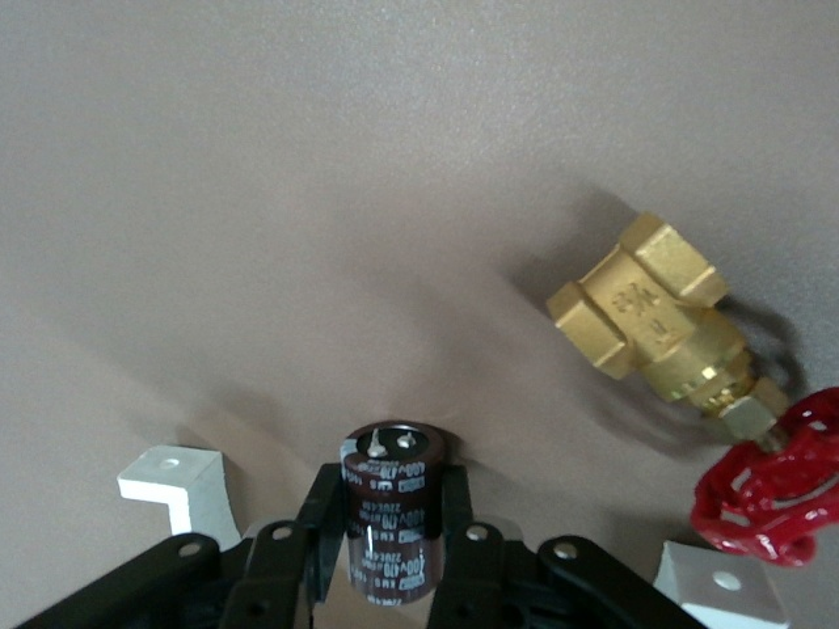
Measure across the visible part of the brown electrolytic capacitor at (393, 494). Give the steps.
Actual size ~ 5.3 cm
Edge pixels: (393, 421), (393, 604)
Apparent size = 604 - 421 = 183 px
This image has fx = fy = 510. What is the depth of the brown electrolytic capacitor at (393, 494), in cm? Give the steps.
Depth = focal length * actual size / apparent size = 510 * 5.3 / 183 = 14.8 cm
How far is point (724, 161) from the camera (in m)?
0.12
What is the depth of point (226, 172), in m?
0.15
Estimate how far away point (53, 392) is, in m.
0.19
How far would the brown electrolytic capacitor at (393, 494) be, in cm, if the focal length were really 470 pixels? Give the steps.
Depth = focal length * actual size / apparent size = 470 * 5.3 / 183 = 13.6 cm
